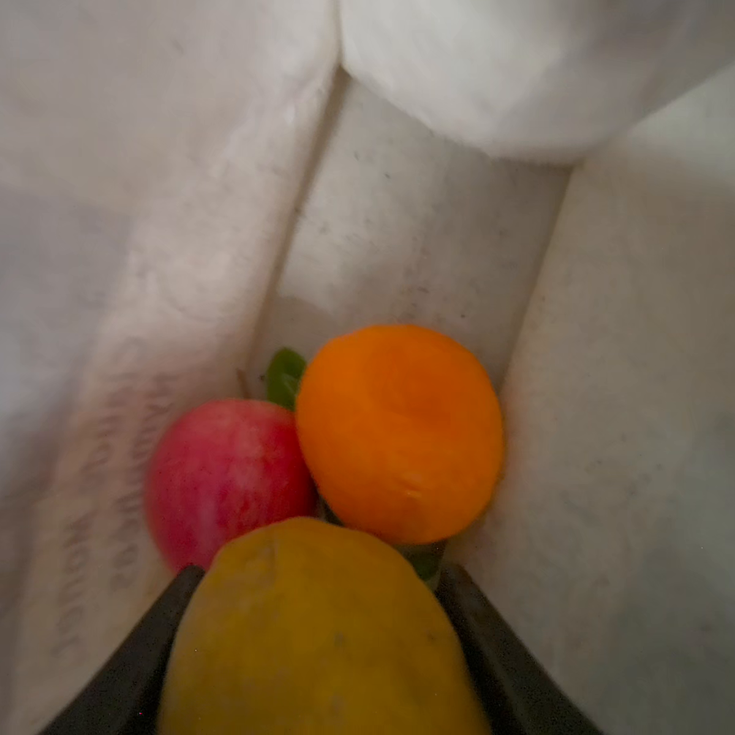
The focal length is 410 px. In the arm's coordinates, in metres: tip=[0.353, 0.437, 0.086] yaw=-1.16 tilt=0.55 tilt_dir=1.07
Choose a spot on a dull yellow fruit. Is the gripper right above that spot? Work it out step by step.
Dull yellow fruit: pixel (317, 636)
Where the gripper would land: (314, 590)
Gap right in the image: about 0.011 m
Gap up in the image: about 0.010 m (as if seen from straight overhead; perspective puts the point's pixel below the landing spot)
Image right, in the arm's axes = (cos(yaw), sin(yaw)) = (cos(-1.16), sin(-1.16)) = (0.399, -0.917)
Image up, in the arm's axes = (-sin(yaw), cos(yaw)) = (0.917, 0.399)
Move = gap right * image right + gap up * image up = 0.011 * (0.399, -0.917) + 0.010 * (0.917, 0.399) = (0.014, -0.006) m
Goal = tip + move = (0.353, 0.437) + (0.014, -0.006) = (0.367, 0.431) m
Distance to move = sqrt(0.014^2 + (-0.006)^2) = 0.015 m
Lined up (within 0.02 m)? 0.015 < 0.02, so yes
